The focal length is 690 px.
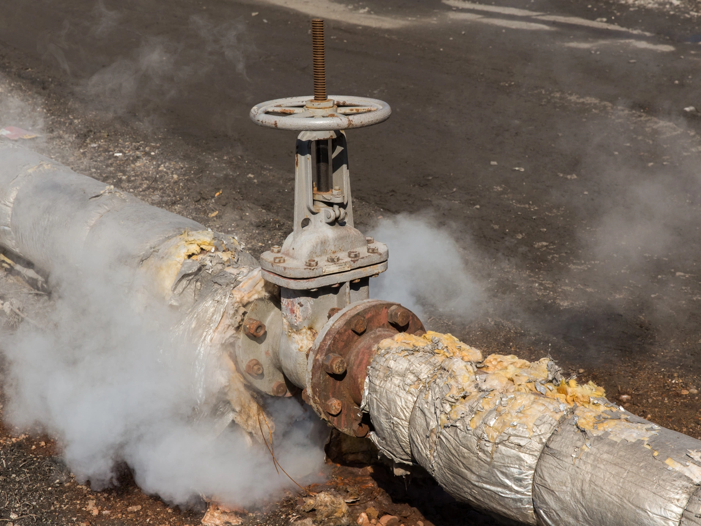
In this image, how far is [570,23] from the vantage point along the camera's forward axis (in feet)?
32.4

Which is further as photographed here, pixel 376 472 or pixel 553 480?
pixel 376 472

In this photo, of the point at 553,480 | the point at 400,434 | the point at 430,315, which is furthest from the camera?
the point at 430,315

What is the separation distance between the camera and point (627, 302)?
15.3ft

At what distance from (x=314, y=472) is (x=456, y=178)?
3.54 metres

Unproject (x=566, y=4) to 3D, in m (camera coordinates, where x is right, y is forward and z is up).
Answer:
(3.28, 10.52, 3.92)

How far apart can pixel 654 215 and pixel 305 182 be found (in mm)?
3988

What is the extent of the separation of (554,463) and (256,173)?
4884mm

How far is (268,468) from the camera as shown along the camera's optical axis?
3.38 metres

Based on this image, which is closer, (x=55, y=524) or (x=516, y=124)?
(x=55, y=524)

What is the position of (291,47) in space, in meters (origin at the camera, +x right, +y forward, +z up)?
(-0.80, 9.33, 2.90)

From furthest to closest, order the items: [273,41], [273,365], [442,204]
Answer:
[273,41] → [442,204] → [273,365]

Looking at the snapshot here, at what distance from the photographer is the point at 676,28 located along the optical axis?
31.5 ft

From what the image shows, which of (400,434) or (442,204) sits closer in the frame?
(400,434)

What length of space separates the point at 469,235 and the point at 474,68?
3.86m

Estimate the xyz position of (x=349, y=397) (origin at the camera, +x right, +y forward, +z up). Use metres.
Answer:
(0.00, 2.71, -0.53)

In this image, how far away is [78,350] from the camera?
384cm

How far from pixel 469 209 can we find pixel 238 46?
5.14 meters

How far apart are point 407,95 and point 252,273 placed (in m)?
5.30

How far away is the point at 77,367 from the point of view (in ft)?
12.5

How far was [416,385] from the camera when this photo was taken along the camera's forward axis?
242 centimetres

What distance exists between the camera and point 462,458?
2.19m

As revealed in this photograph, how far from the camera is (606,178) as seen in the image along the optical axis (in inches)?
245
